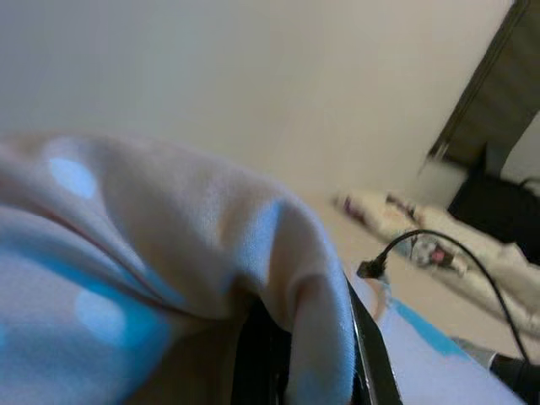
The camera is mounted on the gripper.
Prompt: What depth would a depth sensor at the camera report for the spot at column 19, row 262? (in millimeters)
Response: 69 mm.

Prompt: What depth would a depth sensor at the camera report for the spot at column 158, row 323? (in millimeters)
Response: 74 mm.

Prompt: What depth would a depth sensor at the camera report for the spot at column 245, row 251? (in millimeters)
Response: 68 mm.

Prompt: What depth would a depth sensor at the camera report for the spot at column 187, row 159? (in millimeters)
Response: 79 mm.

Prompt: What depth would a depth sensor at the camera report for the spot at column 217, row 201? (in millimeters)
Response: 73 mm.

